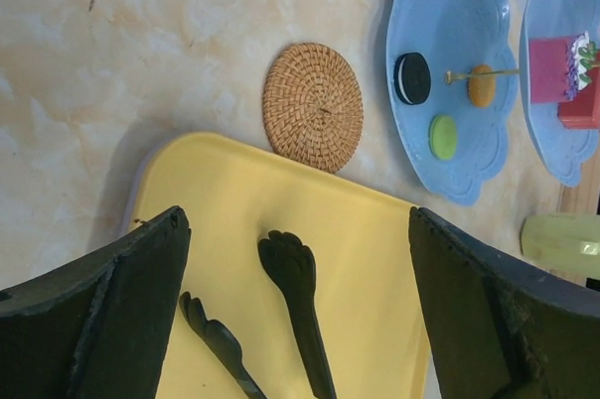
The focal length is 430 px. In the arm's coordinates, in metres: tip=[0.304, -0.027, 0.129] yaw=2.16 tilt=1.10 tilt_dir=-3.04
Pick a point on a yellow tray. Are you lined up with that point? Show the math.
Yellow tray: at (245, 192)
Going straight down, the gripper lands at: (156, 204)
Offset right in the image ≈ 0.055 m
Offset up in the image ≈ 0.005 m
Image right, in the arm's axes = (cos(yaw), sin(yaw)) = (cos(2.16), sin(2.16)) = (-0.556, 0.831)
Image up, in the arm's axes = (-sin(yaw), cos(yaw)) = (-0.831, -0.556)
Move = offset right × image right + offset up × image up = 0.055 × (-0.556, 0.831) + 0.005 × (-0.831, -0.556) = (-0.035, 0.043) m
New position = tip + move = (0.304, -0.027) + (-0.035, 0.043) = (0.269, 0.016) m
Length of the move = √((-0.035)² + 0.043²) = 0.055 m
Lined up (within 0.02 m)? 0.055 ≥ 0.02, so no
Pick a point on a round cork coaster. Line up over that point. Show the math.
Round cork coaster: at (313, 112)
Going straight down, the gripper lands at: (156, 204)
Offset right in the image ≈ 0.115 m
Offset up in the image ≈ 0.062 m
Image right, in the arm's axes = (cos(yaw), sin(yaw)) = (cos(2.16), sin(2.16)) = (-0.556, 0.831)
Image up, in the arm's axes = (-sin(yaw), cos(yaw)) = (-0.831, -0.556)
Move = offset right × image right + offset up × image up = 0.115 × (-0.556, 0.831) + 0.062 × (-0.831, -0.556) = (-0.115, 0.061) m
New position = tip + move = (0.304, -0.027) + (-0.115, 0.061) = (0.189, 0.034) m
Length of the move = √((-0.115)² + 0.061²) = 0.130 m
Lined up before moving (within 0.02 m)? 0.130 ≥ 0.02, so no
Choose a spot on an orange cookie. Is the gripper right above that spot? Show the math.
Orange cookie: at (476, 93)
Going straight down, the gripper lands at: (156, 204)
Offset right in the image ≈ 0.359 m
Offset up in the image ≈ 0.107 m
Image right, in the arm's axes = (cos(yaw), sin(yaw)) = (cos(2.16), sin(2.16)) = (-0.556, 0.831)
Image up, in the arm's axes = (-sin(yaw), cos(yaw)) = (-0.831, -0.556)
Move = offset right × image right + offset up × image up = 0.359 × (-0.556, 0.831) + 0.107 × (-0.831, -0.556) = (-0.289, 0.239) m
New position = tip + move = (0.304, -0.027) + (-0.289, 0.239) = (0.015, 0.212) m
Length of the move = √((-0.289)² + 0.239²) = 0.375 m
Lined up (within 0.02 m)? 0.375 ≥ 0.02, so no
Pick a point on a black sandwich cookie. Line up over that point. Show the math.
Black sandwich cookie: at (412, 75)
Going straight down, the gripper lands at: (156, 204)
Offset right in the image ≈ 0.225 m
Offset up in the image ≈ 0.105 m
Image right, in the arm's axes = (cos(yaw), sin(yaw)) = (cos(2.16), sin(2.16)) = (-0.556, 0.831)
Image up, in the arm's axes = (-sin(yaw), cos(yaw)) = (-0.831, -0.556)
Move = offset right × image right + offset up × image up = 0.225 × (-0.556, 0.831) + 0.105 × (-0.831, -0.556) = (-0.212, 0.129) m
New position = tip + move = (0.304, -0.027) + (-0.212, 0.129) = (0.092, 0.102) m
Length of the move = √((-0.212)² + 0.129²) = 0.248 m
Lined up before moving (within 0.02 m)? 0.248 ≥ 0.02, so no
